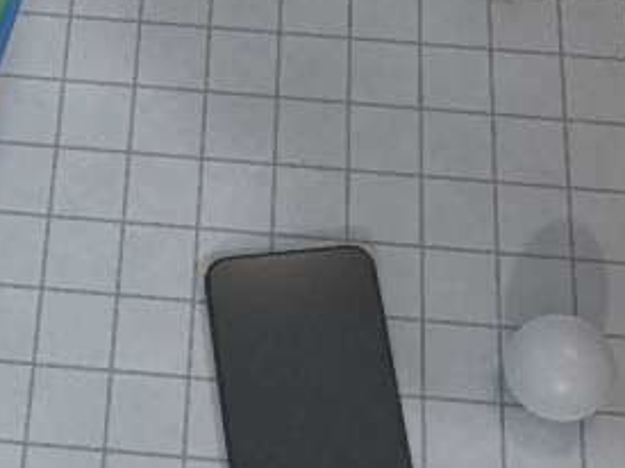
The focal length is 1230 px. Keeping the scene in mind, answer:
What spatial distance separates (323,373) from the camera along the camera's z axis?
528 mm

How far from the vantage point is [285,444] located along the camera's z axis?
517 millimetres

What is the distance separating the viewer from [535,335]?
1.706 ft

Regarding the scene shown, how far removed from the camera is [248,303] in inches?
20.90

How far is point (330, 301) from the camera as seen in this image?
1.763ft

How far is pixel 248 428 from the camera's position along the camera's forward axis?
1.693 ft
